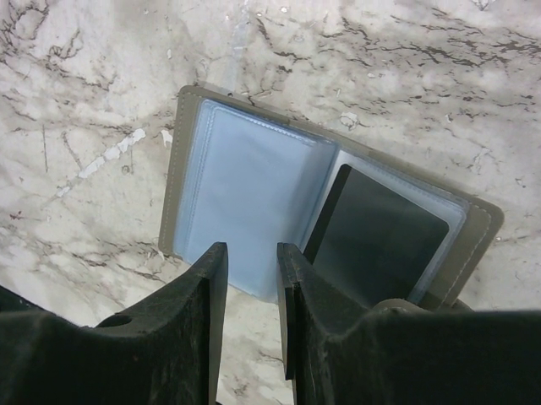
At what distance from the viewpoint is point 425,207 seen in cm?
14.3

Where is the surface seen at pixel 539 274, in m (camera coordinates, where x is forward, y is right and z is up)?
(0.163, 0.121, -0.033)

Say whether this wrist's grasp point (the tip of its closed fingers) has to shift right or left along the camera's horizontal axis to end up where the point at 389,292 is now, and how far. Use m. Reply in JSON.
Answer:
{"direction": "right", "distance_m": 0.058}

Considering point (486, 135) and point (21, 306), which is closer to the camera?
point (486, 135)

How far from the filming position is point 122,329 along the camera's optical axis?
0.211 feet

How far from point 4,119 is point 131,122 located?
10.4 cm

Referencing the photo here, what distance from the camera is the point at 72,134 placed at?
0.749ft

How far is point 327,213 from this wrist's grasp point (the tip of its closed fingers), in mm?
44

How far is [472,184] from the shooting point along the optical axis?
0.161 meters

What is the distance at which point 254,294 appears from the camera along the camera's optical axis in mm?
204

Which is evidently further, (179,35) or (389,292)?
(179,35)

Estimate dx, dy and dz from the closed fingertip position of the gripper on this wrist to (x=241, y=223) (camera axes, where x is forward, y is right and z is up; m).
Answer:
(0.043, -0.008, 0.009)

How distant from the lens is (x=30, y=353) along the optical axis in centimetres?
3.1

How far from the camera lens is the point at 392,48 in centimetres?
15.6

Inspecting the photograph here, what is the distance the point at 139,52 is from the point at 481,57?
0.164 m

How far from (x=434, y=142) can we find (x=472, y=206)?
0.039 metres

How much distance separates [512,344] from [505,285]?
0.544ft

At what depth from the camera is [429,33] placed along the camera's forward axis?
0.149 metres

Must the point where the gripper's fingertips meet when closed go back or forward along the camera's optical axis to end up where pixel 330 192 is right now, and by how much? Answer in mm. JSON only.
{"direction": "forward", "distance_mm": 22}

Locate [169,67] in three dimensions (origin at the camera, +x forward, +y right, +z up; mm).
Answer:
(192, -53, 71)

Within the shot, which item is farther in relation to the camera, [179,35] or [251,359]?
[251,359]

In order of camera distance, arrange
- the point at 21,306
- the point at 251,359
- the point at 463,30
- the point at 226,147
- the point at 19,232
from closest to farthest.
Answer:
1. the point at 463,30
2. the point at 226,147
3. the point at 251,359
4. the point at 19,232
5. the point at 21,306

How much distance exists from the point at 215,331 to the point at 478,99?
13.7 centimetres

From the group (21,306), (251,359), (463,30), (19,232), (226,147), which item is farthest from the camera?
(21,306)

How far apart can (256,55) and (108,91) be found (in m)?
0.093

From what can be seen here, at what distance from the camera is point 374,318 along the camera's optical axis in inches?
1.32

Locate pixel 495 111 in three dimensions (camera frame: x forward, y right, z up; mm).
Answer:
(150, 93, 37)
